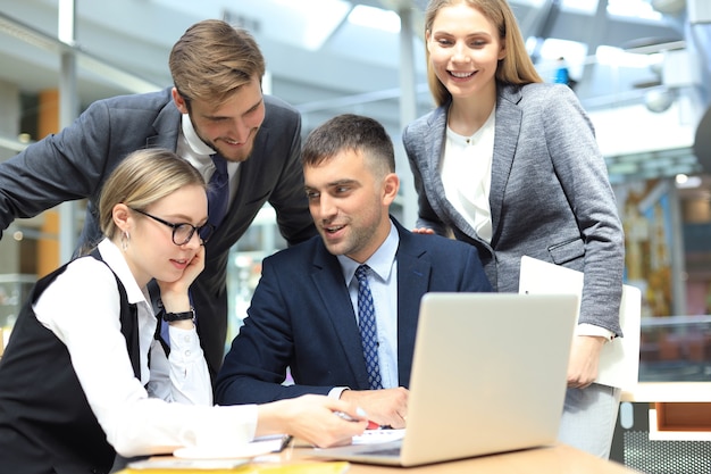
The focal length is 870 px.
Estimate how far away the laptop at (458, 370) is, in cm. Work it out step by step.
Opposite edges: (313, 455), (576, 297)
True span: about 44.7 cm
Span in the image = sqrt((576 - 313)^2 + (455 - 297)^2) = 307 px
Depth = focal length * true span / span in the image = 870 * 44.7 / 307 = 126.7 cm
